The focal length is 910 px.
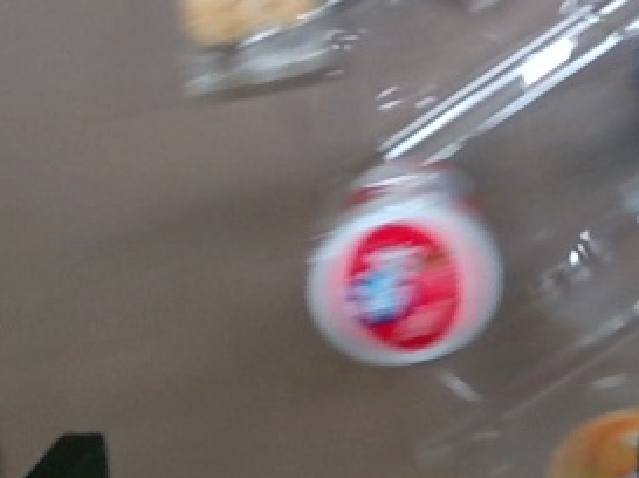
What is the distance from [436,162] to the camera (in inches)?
17.94

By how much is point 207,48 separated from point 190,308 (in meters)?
0.15

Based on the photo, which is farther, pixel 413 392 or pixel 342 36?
pixel 413 392

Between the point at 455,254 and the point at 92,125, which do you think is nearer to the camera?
the point at 455,254

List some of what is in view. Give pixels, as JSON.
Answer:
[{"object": "orange-labelled canister", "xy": [626, 472]}]

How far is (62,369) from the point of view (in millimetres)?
512

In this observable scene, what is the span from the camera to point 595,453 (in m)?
0.31

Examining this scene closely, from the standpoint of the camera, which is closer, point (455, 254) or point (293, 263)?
point (455, 254)

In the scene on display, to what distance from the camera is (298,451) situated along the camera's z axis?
50.9 centimetres

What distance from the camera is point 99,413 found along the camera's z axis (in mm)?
517

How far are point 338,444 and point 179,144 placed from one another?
0.18 metres

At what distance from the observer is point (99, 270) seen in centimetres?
49.5

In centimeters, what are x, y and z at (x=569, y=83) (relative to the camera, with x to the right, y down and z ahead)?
(12.5, -7.8, 43.6)

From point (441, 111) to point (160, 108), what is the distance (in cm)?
14.2

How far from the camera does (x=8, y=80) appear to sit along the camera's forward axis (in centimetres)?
47.3

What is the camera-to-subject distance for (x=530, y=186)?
45.3 cm

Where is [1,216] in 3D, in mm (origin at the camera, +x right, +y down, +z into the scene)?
(-163, -13, 493)

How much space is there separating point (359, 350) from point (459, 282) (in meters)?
0.04
